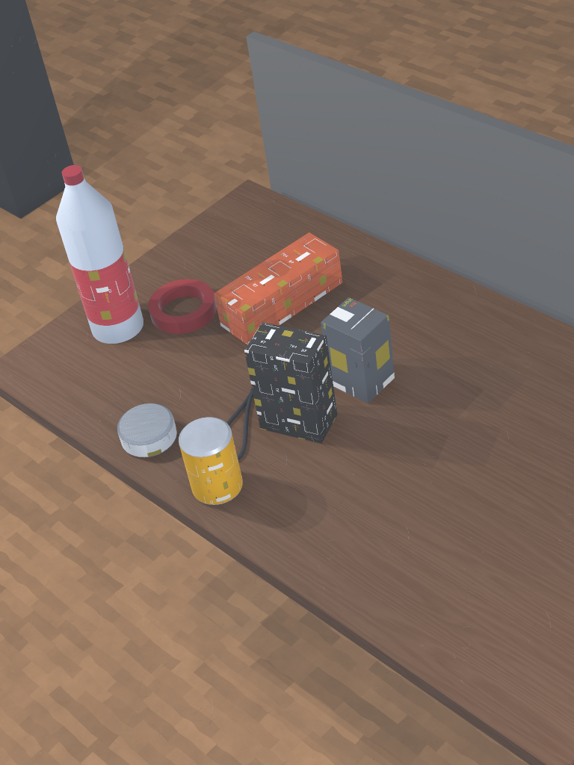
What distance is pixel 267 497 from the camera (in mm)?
1758

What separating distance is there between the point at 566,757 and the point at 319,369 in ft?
2.020

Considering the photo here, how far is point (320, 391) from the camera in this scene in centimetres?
176.7

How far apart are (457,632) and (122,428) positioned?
59.1 cm

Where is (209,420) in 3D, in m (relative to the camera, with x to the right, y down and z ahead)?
(-0.107, 0.052, 1.726)

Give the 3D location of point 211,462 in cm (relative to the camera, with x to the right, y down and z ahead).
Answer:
(-10.3, 10.9, 169.4)

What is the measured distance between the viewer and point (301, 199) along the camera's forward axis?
2.350 m

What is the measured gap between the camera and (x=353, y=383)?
73.12 inches

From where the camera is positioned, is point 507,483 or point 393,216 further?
point 393,216

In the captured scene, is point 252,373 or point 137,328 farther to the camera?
point 137,328

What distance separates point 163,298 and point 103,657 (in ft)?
2.393

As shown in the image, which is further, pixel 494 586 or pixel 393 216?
pixel 393 216

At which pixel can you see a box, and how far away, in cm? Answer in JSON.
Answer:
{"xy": [359, 349], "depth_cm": 179.0}

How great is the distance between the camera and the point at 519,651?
153.0 cm

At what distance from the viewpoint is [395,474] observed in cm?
175.9

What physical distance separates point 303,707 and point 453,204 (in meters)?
0.924

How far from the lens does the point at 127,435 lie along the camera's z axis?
1.832 metres

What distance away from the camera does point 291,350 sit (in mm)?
1730
